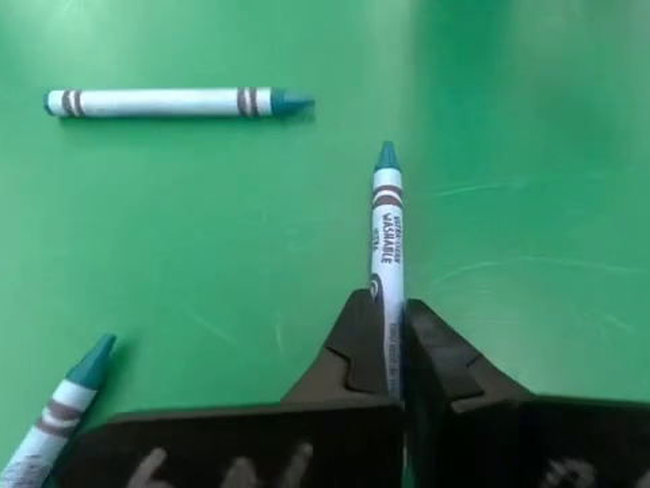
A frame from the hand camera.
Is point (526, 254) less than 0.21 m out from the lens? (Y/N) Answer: Y
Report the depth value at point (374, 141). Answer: 13.4 cm
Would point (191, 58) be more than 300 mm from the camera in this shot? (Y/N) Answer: N
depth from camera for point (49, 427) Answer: 9.8 cm
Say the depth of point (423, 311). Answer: 9.6 cm
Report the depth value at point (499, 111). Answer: 13.7 cm
